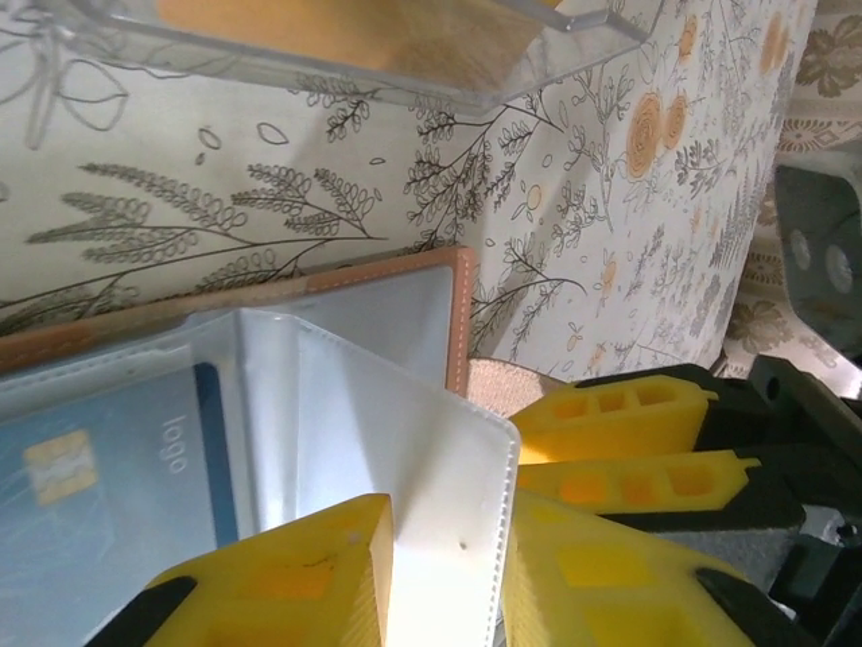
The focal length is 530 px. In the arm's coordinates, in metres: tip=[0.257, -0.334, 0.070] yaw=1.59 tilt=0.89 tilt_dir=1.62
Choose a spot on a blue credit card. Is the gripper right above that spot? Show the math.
Blue credit card: at (108, 458)
Spot straight below the gripper: (441, 514)
Gap right in the image ~ -0.037 m
Gap up in the image ~ 0.015 m
Image right, in the arm's axes = (cos(yaw), sin(yaw)) = (cos(1.59), sin(1.59)) = (-0.019, 1.000)
Image up, in the arm's axes = (-sin(yaw), cos(yaw)) = (-1.000, -0.019)
Move = gap right * image right + gap up * image up = -0.037 * (-0.019, 1.000) + 0.015 * (-1.000, -0.019) = (-0.014, -0.037) m
Goal = tip + move = (0.257, -0.334) + (-0.014, -0.037) = (0.243, -0.371) m
Distance to move = sqrt((-0.014)**2 + (-0.037)**2) = 0.040 m
Lined up (within 0.02 m)? 0.040 >= 0.02, so no
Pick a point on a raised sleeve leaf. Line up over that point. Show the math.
Raised sleeve leaf: at (404, 445)
Spot straight below the gripper: (441, 514)
Gap right in the image ~ -0.001 m
Gap up in the image ~ 0.011 m
Image right, in the arm's axes = (cos(yaw), sin(yaw)) = (cos(1.59), sin(1.59)) = (-0.019, 1.000)
Image up, in the arm's axes = (-sin(yaw), cos(yaw)) = (-1.000, -0.019)
Move = gap right * image right + gap up * image up = -0.001 * (-0.019, 1.000) + 0.011 * (-1.000, -0.019) = (-0.011, -0.001) m
Goal = tip + move = (0.257, -0.334) + (-0.011, -0.001) = (0.246, -0.335) m
Distance to move = sqrt((-0.011)**2 + (-0.001)**2) = 0.011 m
Lined up before the move (within 0.02 m)? 0.011 < 0.02, so yes
